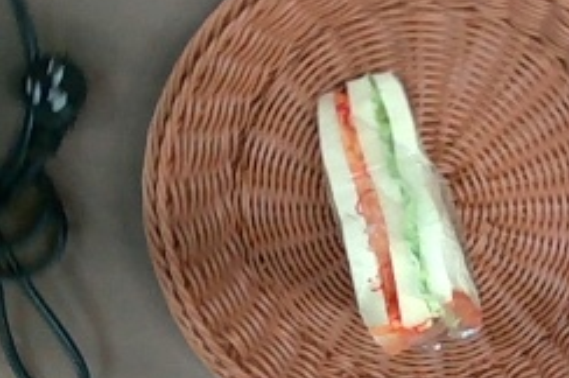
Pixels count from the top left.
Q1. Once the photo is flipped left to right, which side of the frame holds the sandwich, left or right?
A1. left

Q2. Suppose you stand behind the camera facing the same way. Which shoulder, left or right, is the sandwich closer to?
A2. right

